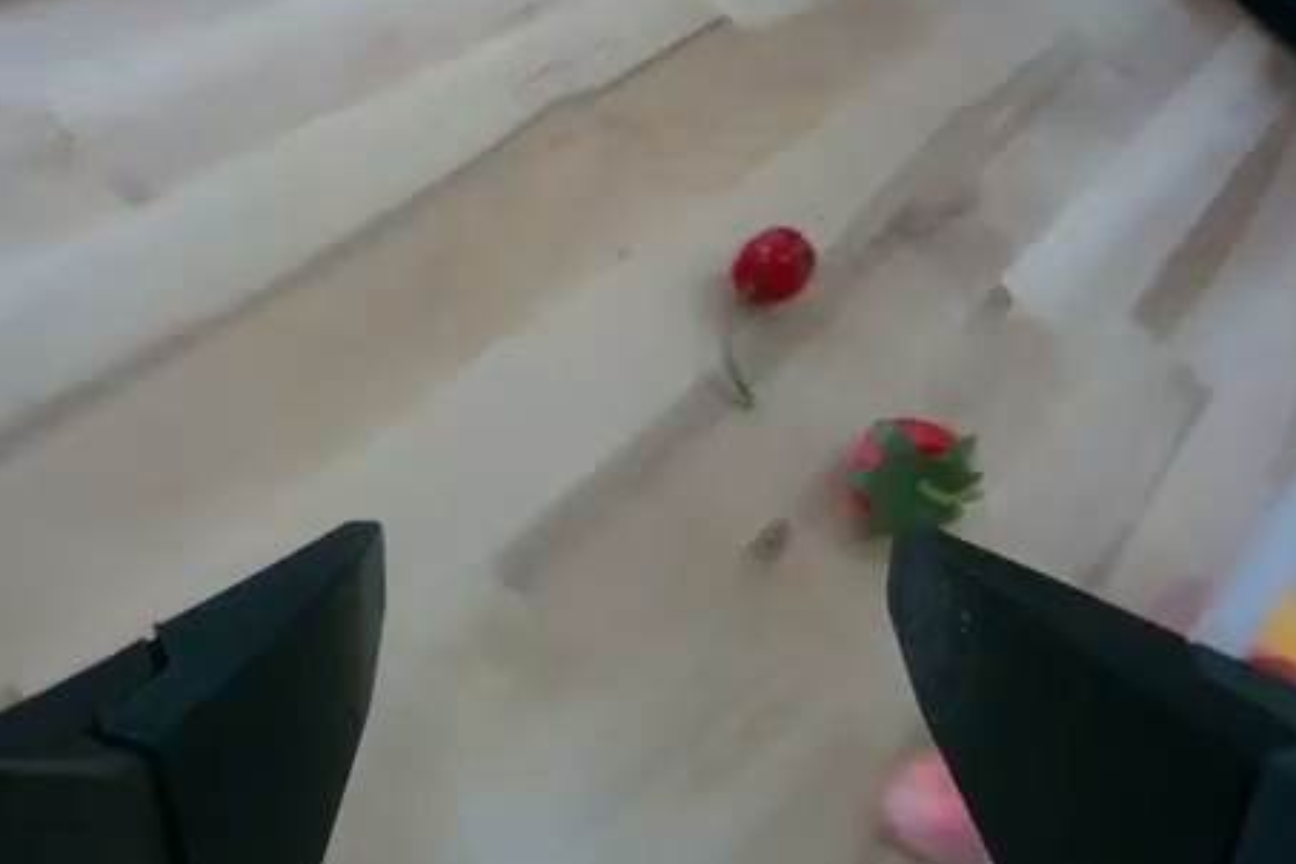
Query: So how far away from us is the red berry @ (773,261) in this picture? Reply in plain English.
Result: The estimated depth of the red berry @ (773,261) from the camera is 28.3 cm.
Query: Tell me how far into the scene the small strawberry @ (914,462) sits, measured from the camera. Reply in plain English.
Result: Seen from the camera, the small strawberry @ (914,462) lies at a depth of 25.5 cm.
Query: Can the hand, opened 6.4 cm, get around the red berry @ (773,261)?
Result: yes
